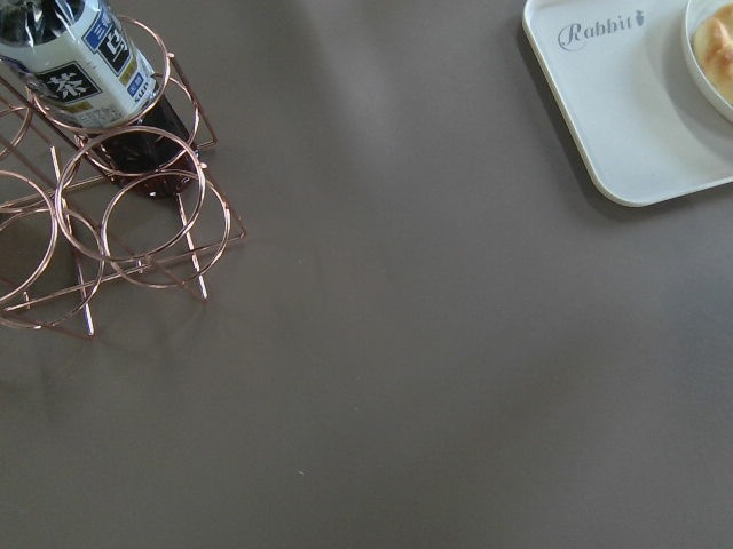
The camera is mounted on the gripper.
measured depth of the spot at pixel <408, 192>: 0.434 m
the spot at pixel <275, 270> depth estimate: 0.416 m
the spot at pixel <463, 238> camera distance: 0.424 m
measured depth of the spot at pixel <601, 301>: 0.411 m
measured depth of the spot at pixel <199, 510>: 0.369 m
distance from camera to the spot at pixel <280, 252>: 0.420 m
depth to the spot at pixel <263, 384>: 0.392 m
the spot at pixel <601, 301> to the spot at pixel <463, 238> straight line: 0.116 m
